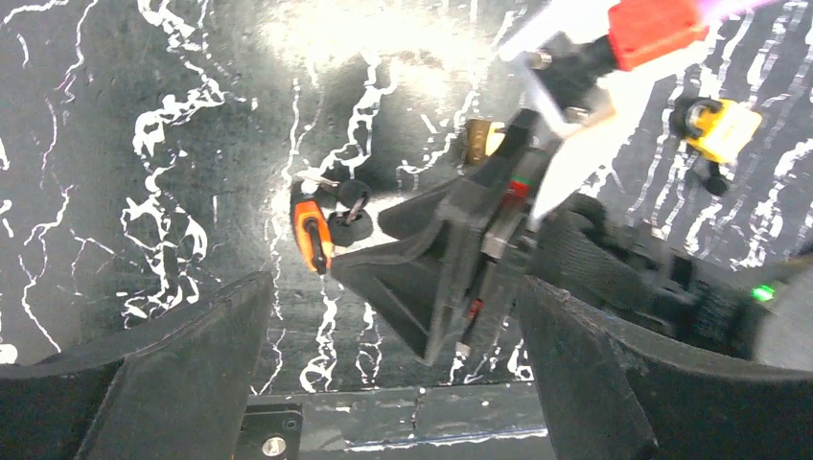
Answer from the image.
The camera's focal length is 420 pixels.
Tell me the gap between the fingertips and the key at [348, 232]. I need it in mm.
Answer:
174 millimeters
